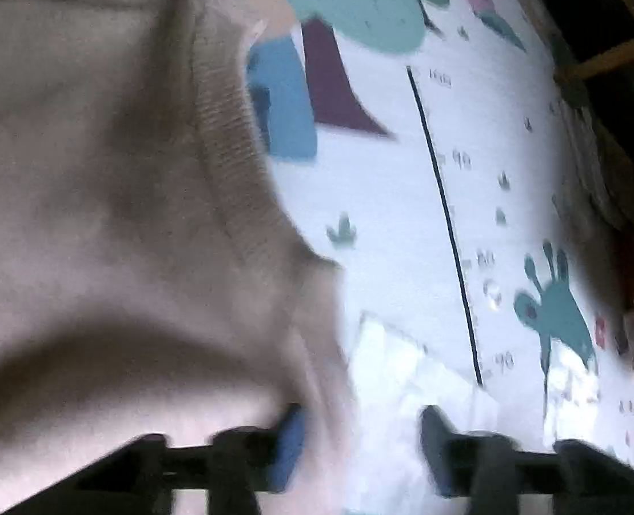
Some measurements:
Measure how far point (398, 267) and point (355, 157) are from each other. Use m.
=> 0.090 meters.
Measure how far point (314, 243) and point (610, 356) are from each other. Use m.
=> 0.560 meters.
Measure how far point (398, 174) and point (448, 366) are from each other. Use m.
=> 0.162 meters.
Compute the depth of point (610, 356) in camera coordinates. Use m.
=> 0.545 meters.
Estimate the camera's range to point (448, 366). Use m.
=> 0.321 meters.
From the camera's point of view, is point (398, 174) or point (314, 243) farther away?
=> Point (398, 174).
